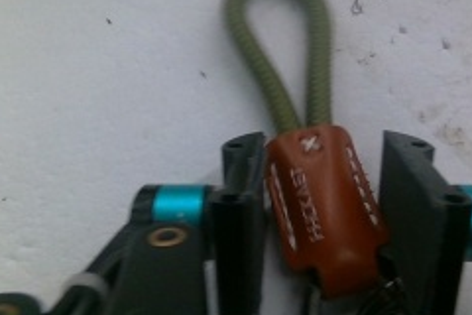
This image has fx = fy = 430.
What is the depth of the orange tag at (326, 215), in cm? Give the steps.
Real size ≈ 3.7 cm
Opposite edges: (298, 130), (352, 293)
Apparent size = √((352 − 298)² + (293 − 130)²) = 172 px
Depth = focal length × real size ÷ apparent size = 430 × 3.7 ÷ 172 = 9.2 cm
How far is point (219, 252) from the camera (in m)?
0.074
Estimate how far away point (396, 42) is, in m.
0.132
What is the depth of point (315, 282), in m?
0.095
